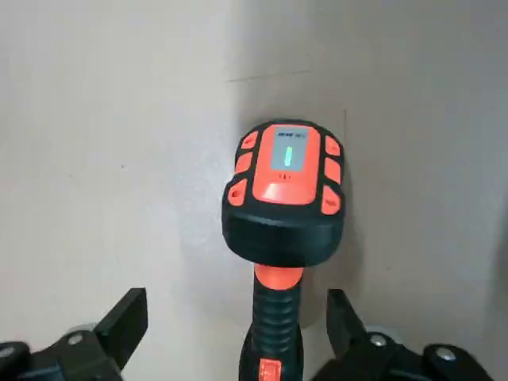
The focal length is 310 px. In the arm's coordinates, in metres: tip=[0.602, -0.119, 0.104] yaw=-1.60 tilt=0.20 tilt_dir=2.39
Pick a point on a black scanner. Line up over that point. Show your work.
Black scanner: pixel (283, 199)
Where the gripper would land: (249, 265)
Error right in the picture ≈ 0.021 m
Error up in the picture ≈ 0.046 m
Picture right, in the arm's axes = (cos(yaw), sin(yaw)) = (cos(-1.60), sin(-1.60)) = (-0.029, -1.000)
Picture up, in the arm's axes = (-sin(yaw), cos(yaw)) = (1.000, -0.029)
Move = error right * picture right + error up * picture up = 0.021 * (-0.029, -1.000) + 0.046 * (1.000, -0.029) = (0.045, -0.022) m
Target = tip + move = (0.602, -0.119) + (0.045, -0.022) = (0.647, -0.141) m
Distance to move = sqrt(0.045^2 + (-0.022)^2) = 0.050 m
Lined up before the move (within 0.02 m)? 0.050 >= 0.02, so no
